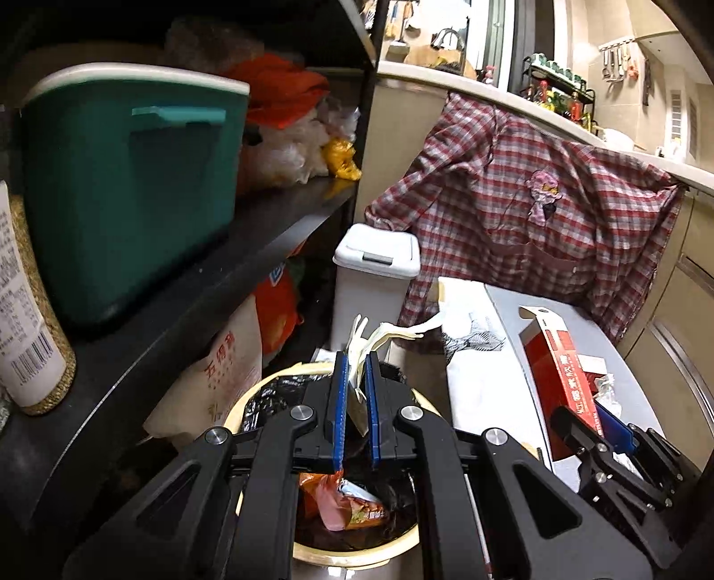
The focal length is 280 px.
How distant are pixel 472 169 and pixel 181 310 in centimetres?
72.3

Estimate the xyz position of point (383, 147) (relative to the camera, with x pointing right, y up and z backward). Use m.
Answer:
(0.072, 0.396, -0.685)

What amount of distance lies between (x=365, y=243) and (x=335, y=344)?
290 millimetres

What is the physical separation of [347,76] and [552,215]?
2.241ft

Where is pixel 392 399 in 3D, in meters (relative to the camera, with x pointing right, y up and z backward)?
(0.012, -0.036, -0.086)

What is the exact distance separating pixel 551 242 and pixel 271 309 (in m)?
0.724

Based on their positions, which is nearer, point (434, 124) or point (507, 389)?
point (507, 389)

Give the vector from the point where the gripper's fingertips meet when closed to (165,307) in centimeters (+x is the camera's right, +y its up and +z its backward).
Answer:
(-13.7, 2.3, -3.1)

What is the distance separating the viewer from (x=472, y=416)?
0.320m

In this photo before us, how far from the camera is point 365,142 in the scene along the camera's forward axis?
0.679 meters

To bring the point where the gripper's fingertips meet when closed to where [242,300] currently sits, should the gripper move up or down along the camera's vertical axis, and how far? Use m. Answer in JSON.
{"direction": "up", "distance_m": 0.026}

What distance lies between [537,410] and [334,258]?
0.494m

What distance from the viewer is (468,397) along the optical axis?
34.8 cm

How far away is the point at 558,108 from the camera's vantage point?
0.809 meters

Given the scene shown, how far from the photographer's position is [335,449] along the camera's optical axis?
6.6cm

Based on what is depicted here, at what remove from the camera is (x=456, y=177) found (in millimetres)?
660

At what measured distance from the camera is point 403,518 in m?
0.250

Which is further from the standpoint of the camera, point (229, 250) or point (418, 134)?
point (418, 134)

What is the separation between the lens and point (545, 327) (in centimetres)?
16.2

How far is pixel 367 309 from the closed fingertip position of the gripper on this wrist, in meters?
0.532

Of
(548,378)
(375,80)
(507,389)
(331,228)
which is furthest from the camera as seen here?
(331,228)

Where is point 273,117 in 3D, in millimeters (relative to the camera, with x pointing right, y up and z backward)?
(-118, 244, -320)

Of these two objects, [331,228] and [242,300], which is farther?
[331,228]

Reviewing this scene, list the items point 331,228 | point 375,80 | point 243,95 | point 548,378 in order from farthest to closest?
1. point 331,228
2. point 375,80
3. point 243,95
4. point 548,378

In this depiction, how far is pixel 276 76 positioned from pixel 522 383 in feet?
1.883

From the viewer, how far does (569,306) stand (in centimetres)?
61.7

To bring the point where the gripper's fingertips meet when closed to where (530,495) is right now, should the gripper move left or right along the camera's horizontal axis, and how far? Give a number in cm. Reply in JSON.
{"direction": "right", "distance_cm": 4.4}
